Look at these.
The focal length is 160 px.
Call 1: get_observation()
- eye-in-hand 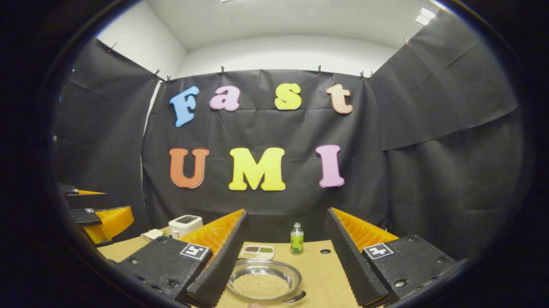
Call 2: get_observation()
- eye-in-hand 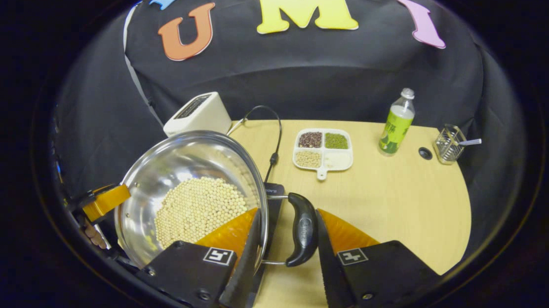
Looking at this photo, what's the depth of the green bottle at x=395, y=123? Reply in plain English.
The camera's distance to the green bottle at x=395, y=123 comes out to 292 millimeters.

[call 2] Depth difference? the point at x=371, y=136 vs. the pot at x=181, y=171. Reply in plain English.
The point at x=371, y=136 is farther from the camera than the pot at x=181, y=171 by 200 millimeters.

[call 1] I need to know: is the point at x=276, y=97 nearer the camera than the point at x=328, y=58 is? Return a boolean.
true

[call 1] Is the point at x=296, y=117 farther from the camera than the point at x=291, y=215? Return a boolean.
true

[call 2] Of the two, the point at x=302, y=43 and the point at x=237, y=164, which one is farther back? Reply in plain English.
Of the point at x=302, y=43 and the point at x=237, y=164, the one farther from the camera is the point at x=302, y=43.

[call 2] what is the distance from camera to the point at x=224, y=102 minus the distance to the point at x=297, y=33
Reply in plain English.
Behind the point at x=297, y=33, at a greater camera distance, sits the point at x=224, y=102, by 281 millimeters.

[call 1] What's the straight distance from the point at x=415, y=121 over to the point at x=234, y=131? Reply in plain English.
The distance separating the point at x=415, y=121 and the point at x=234, y=131 is roughly 1221 millimeters.

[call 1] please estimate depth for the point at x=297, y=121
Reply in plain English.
The point at x=297, y=121 lies at roughly 1117 millimeters from the camera.

